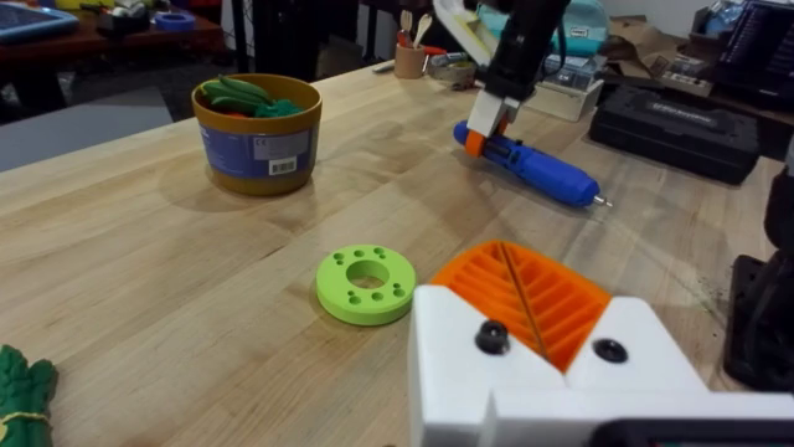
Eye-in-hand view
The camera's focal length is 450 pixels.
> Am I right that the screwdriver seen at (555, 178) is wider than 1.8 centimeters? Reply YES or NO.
YES
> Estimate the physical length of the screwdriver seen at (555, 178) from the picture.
around 17.0 centimeters
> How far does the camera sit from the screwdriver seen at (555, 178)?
around 51.9 centimeters
